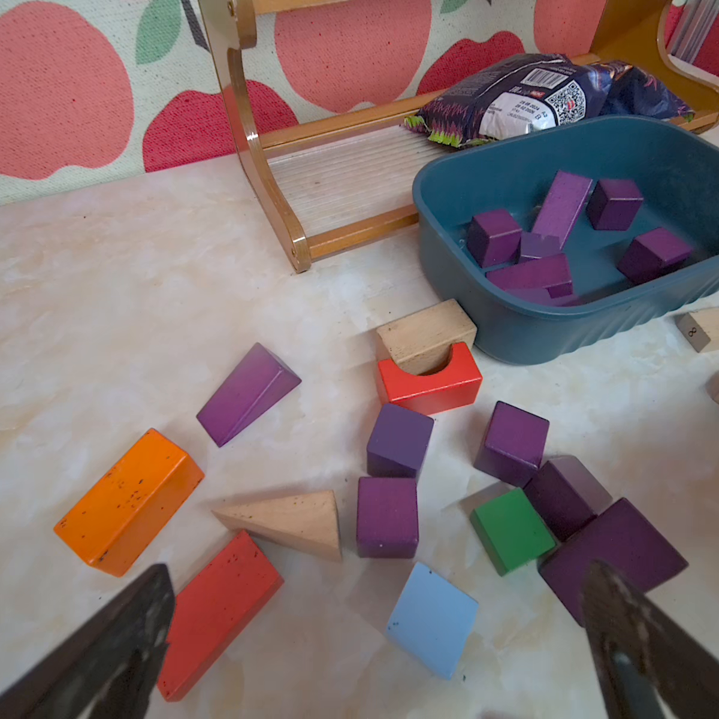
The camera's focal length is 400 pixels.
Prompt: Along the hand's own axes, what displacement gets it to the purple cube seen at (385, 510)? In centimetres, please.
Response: 0.6 cm to the right; 6.3 cm down; 7.8 cm forward.

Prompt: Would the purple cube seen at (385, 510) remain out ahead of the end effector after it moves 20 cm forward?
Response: No.

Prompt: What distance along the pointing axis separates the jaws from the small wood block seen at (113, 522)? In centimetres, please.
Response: ~7.3 cm.

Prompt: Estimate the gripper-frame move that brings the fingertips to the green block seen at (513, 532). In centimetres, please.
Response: 7.1 cm to the right; 7.9 cm down; 7.9 cm forward.

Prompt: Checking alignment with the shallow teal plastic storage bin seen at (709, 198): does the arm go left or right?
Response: Right.

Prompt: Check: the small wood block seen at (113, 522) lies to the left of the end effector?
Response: Yes.

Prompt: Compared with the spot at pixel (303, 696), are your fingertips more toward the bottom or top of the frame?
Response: Top.

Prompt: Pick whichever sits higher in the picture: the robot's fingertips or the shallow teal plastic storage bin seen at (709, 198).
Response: The shallow teal plastic storage bin seen at (709, 198).

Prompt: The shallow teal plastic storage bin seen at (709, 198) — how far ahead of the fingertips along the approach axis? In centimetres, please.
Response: ~26.5 cm.

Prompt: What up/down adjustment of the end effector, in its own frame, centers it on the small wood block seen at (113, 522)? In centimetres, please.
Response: 6.6 cm down.

